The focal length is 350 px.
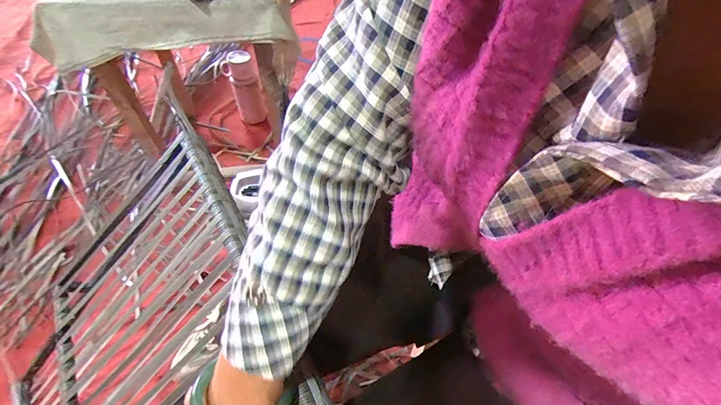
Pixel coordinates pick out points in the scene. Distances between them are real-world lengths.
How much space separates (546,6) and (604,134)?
53mm

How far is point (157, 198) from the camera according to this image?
49.5 centimetres

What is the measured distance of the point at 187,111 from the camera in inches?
45.10

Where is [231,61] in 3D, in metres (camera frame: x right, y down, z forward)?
(-0.356, -0.391, 0.957)

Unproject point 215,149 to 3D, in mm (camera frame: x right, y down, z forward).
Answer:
(-428, -157, 1020)

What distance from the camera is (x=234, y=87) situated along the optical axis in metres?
1.024

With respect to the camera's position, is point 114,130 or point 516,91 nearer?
point 516,91

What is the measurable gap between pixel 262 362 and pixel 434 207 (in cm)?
20.1

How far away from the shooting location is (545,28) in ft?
0.440

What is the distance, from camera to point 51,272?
79.1 centimetres

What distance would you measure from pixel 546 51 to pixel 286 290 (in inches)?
7.75

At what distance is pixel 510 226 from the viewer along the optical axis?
0.552 feet

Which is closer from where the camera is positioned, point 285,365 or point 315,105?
point 315,105

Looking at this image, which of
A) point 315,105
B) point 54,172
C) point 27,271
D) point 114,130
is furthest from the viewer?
point 114,130

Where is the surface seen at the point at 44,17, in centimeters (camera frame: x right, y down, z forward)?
(-50.5, -29.5, 55.2)

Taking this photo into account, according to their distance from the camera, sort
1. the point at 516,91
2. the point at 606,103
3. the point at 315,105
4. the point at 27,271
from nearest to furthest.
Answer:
1. the point at 606,103
2. the point at 516,91
3. the point at 315,105
4. the point at 27,271

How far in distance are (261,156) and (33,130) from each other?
76.0cm

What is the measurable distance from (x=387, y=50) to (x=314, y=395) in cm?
26.8

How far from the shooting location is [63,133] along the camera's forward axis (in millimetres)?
1093

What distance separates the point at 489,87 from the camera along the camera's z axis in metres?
0.155

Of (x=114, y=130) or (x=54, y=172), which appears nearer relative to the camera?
(x=54, y=172)

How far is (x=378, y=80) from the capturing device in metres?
0.200

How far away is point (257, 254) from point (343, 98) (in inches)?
4.68
